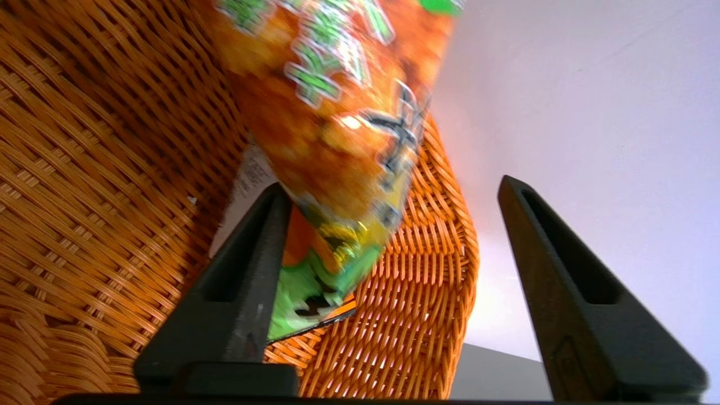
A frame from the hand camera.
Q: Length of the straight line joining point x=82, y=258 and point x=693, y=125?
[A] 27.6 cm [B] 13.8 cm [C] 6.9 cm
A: A
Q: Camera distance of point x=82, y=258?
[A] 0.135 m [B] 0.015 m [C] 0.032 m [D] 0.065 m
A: A
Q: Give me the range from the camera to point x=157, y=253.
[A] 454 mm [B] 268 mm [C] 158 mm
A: C
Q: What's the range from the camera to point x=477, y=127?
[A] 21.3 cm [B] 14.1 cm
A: A
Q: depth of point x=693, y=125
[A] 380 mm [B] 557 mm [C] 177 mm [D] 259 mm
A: C
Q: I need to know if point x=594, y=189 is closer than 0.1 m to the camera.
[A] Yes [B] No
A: B
